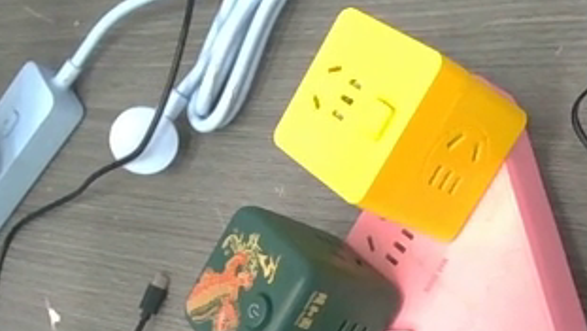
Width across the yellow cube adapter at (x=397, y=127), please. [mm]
Approximately 80 mm.
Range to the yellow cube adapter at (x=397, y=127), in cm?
Approximately 27.7 cm.
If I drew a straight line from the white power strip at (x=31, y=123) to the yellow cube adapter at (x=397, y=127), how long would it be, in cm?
Approximately 30.2 cm.
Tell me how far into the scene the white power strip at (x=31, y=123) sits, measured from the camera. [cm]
Approximately 49.7 cm.
